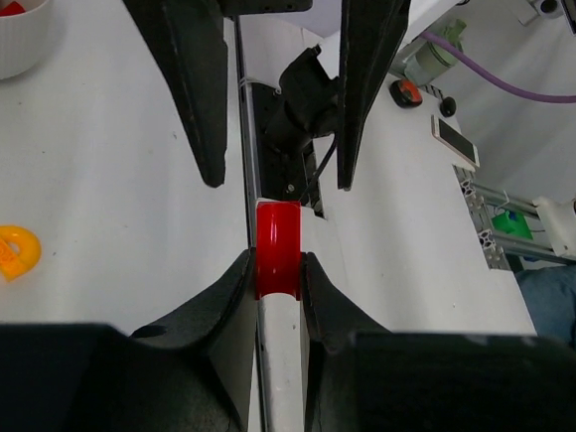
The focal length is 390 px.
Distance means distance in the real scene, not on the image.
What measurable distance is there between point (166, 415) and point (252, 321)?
49mm

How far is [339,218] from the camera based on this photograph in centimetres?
58.3

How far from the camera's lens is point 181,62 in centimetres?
12.5

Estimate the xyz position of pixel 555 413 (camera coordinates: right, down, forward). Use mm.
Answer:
(21, 16, 31)

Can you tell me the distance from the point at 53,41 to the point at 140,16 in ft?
1.361

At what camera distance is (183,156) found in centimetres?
47.0

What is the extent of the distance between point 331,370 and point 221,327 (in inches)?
1.99

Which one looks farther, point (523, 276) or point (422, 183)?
point (523, 276)

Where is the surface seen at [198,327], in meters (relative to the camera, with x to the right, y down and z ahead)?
(-0.018, 0.022, 0.078)

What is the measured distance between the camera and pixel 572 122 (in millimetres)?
1255

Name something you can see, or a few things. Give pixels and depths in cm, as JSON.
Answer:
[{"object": "red brick", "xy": [277, 239], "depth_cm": 13.6}, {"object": "white bowl", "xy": [17, 47], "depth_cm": 35.0}]

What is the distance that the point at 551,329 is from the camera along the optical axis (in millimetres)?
880

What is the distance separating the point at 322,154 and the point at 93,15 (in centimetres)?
36.5

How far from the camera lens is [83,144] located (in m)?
0.407

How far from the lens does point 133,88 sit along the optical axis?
0.473 m

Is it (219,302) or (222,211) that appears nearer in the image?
(219,302)

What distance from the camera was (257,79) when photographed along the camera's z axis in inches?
23.30

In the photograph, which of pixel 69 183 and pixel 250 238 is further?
pixel 250 238
